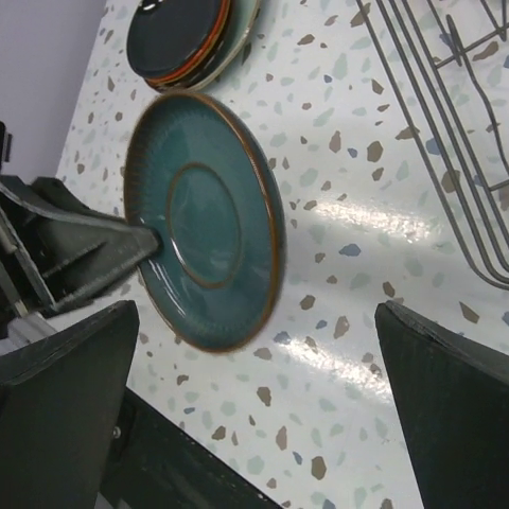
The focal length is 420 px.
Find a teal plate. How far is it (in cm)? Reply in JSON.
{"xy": [199, 185], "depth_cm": 23.1}
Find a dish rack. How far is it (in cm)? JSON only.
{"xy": [485, 73], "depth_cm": 31.8}
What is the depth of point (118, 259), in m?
0.268
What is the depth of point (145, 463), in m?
0.461
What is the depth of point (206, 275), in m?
0.245
